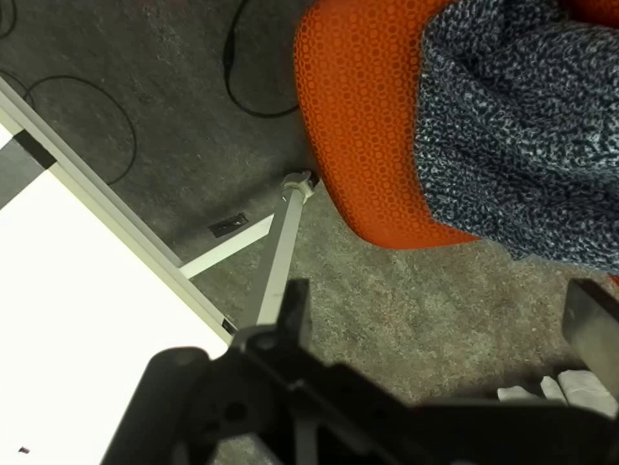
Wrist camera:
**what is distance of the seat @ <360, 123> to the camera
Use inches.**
34.1 inches

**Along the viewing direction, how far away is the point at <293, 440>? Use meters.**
0.103 meters

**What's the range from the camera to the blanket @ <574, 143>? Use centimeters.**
51.0 centimeters

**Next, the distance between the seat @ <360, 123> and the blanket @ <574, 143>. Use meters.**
0.422 meters

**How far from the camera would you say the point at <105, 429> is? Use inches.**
35.6 inches

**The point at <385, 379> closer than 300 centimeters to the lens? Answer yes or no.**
Yes

